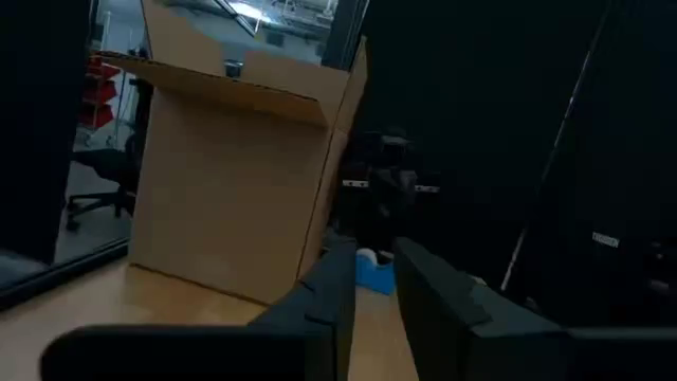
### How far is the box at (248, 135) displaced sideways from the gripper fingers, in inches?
left: 5.3 in

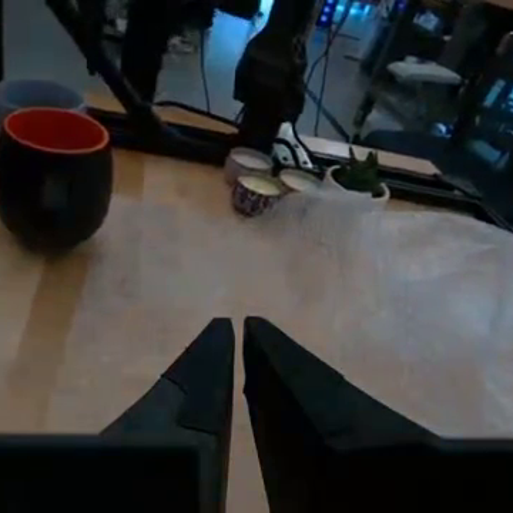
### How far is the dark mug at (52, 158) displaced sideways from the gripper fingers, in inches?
left: 5.0 in

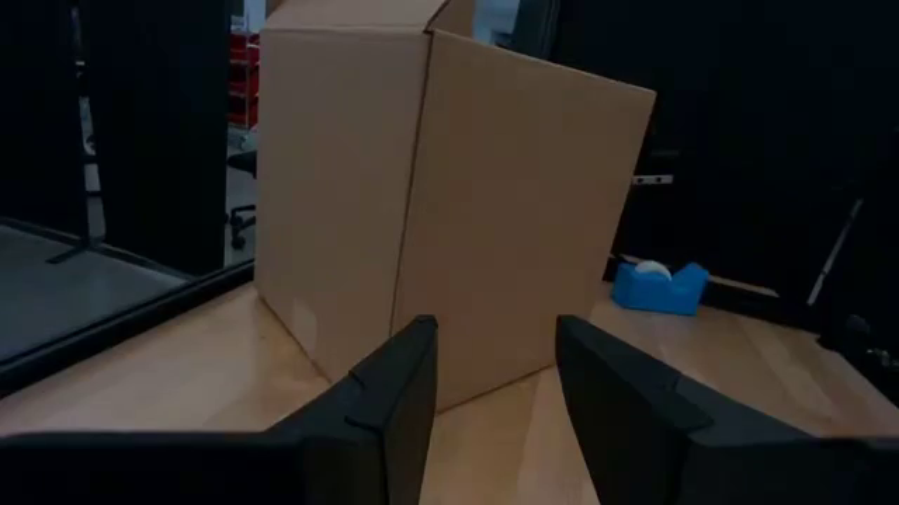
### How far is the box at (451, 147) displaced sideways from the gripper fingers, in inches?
left: 0.5 in

